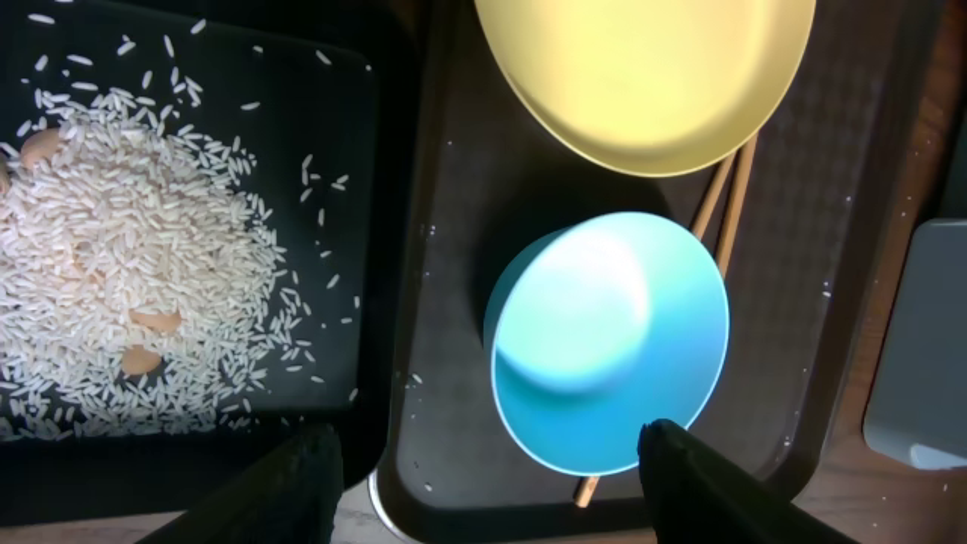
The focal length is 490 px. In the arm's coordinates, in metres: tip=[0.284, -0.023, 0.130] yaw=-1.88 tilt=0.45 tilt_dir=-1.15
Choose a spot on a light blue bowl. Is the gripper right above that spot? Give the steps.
Light blue bowl: pixel (606, 322)
Spot straight below the gripper: (389, 310)
Gap right in the picture ≈ 0.116 m
Gap up in the picture ≈ -0.019 m
Picture right, in the arm's axes = (cos(yaw), sin(yaw)) = (cos(-1.88), sin(-1.88)) = (-0.304, -0.953)
Picture up, in the arm's axes = (-sin(yaw), cos(yaw)) = (0.953, -0.304)
Move = gap right * picture right + gap up * picture up = 0.116 * (-0.304, -0.953) + (-0.019) * (0.953, -0.304) = (-0.053, -0.105) m
Target = tip + move = (0.284, -0.023) + (-0.053, -0.105) = (0.231, -0.128) m
Distance to move = sqrt((-0.053)^2 + (-0.105)^2) = 0.118 m
Lined up (within 0.02 m)? 0.118 >= 0.02, so no
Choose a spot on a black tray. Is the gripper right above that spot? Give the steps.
Black tray: pixel (337, 111)
Spot straight below the gripper: (389, 310)
Gap right in the picture ≈ -0.017 m
Gap up in the picture ≈ 0.082 m
Picture right, in the arm's axes = (cos(yaw), sin(yaw)) = (cos(-1.88), sin(-1.88)) = (-0.304, -0.953)
Picture up, in the arm's axes = (-sin(yaw), cos(yaw)) = (0.953, -0.304)
Move = gap right * picture right + gap up * picture up = -0.017 * (-0.304, -0.953) + 0.082 * (0.953, -0.304) = (0.083, -0.009) m
Target = tip + move = (0.284, -0.023) + (0.083, -0.009) = (0.367, -0.032) m
Distance to move = sqrt(0.083^2 + (-0.009)^2) = 0.083 m
Lined up (within 0.02 m)? 0.083 >= 0.02, so no
